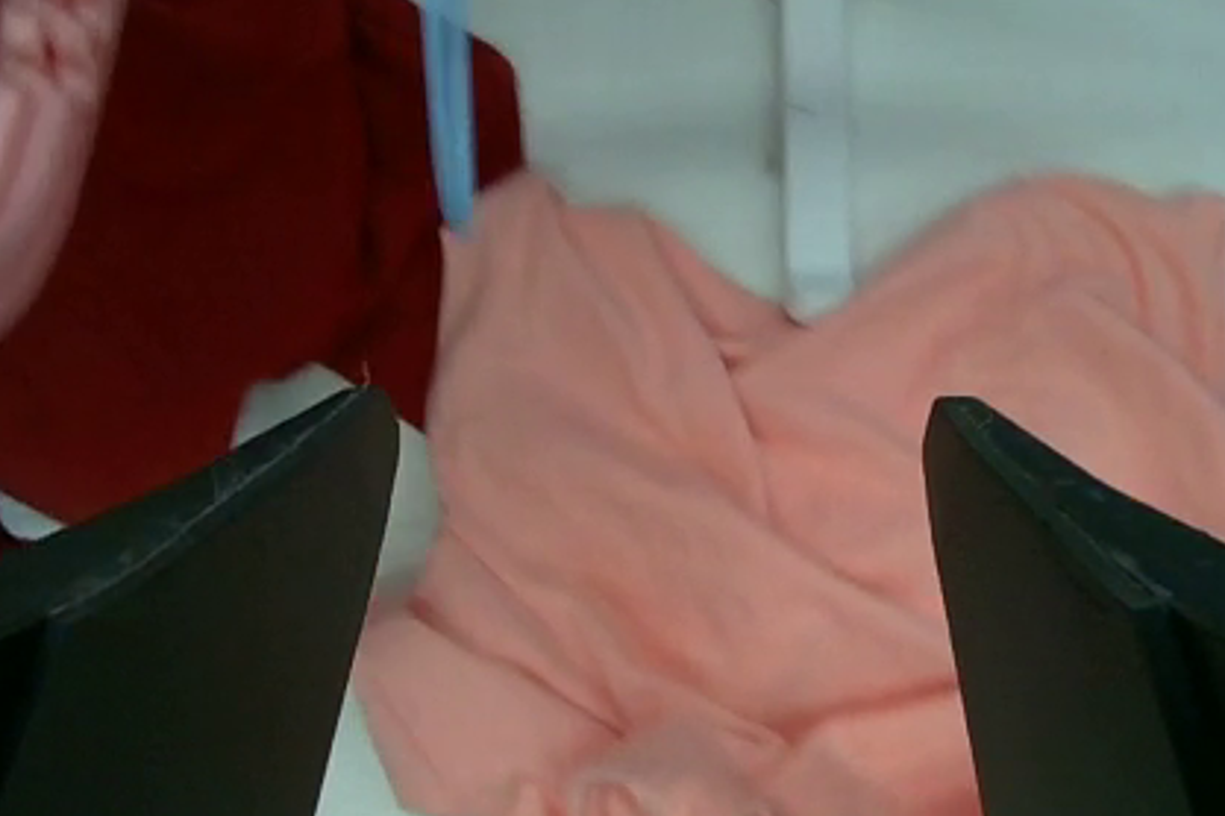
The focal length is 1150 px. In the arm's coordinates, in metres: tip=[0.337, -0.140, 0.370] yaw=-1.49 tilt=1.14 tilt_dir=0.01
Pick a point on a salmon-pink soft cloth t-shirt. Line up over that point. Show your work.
Salmon-pink soft cloth t-shirt: at (665, 664)
Going straight down, the gripper lands at: (567, 528)
Gap right in the picture ≈ 0.041 m
Gap up in the picture ≈ -0.053 m
Picture right, in the arm's axes = (cos(yaw), sin(yaw)) = (cos(-1.49), sin(-1.49)) = (0.081, -0.997)
Picture up, in the arm's axes = (-sin(yaw), cos(yaw)) = (0.997, 0.081)
Move = gap right × picture right + gap up × picture up = 0.041 × (0.081, -0.997) + (-0.053) × (0.997, 0.081) = (-0.050, -0.045) m
Target = tip + move = (0.337, -0.140) + (-0.050, -0.045) = (0.287, -0.185) m
Length of the move = √((-0.050)² + (-0.045)²) = 0.067 m
Already lined up (within 0.02 m)? 0.067 ≥ 0.02, so no
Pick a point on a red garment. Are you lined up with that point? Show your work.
Red garment: at (254, 239)
Going straight down, the gripper lands at: (567, 528)
Gap right in the picture ≈ -0.123 m
Gap up in the picture ≈ 0.104 m
Picture right, in the arm's axes = (cos(yaw), sin(yaw)) = (cos(-1.49), sin(-1.49)) = (0.081, -0.997)
Picture up, in the arm's axes = (-sin(yaw), cos(yaw)) = (0.997, 0.081)
Move = gap right × picture right + gap up × picture up = -0.123 × (0.081, -0.997) + 0.104 × (0.997, 0.081) = (0.094, 0.131) m
Target = tip + move = (0.337, -0.140) + (0.094, 0.131) = (0.431, -0.009) m
Length of the move = √(0.094² + 0.131²) = 0.161 m
Lined up (within 0.02 m)? 0.161 ≥ 0.02, so no
